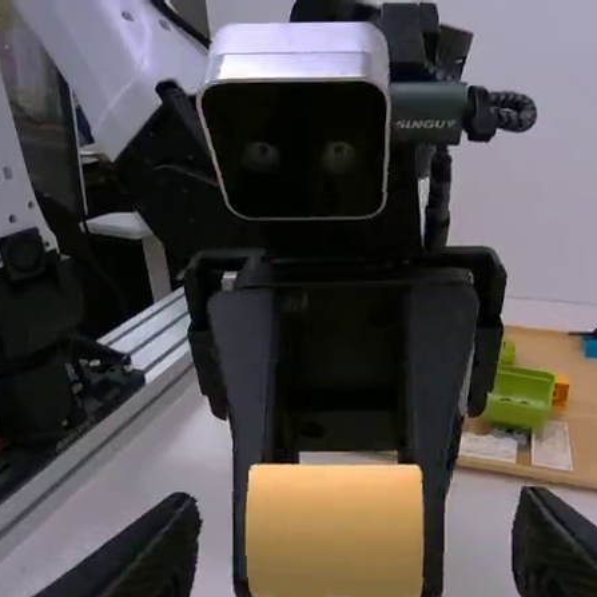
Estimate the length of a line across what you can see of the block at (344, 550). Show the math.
True span ≈ 3.1 cm
Opposite edges: (246, 550), (422, 550)
Apparent span = 422 − 246 = 176 px
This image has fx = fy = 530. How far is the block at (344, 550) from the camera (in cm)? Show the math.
Depth = focal length × true span / apparent span = 530 × 3.1 / 176 = 9.3 cm
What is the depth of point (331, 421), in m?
0.174
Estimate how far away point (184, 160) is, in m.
0.236
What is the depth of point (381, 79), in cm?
10.7
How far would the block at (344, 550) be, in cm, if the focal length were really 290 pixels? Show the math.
Depth = focal length × true span / apparent span = 290 × 3.1 / 176 = 5.1 cm
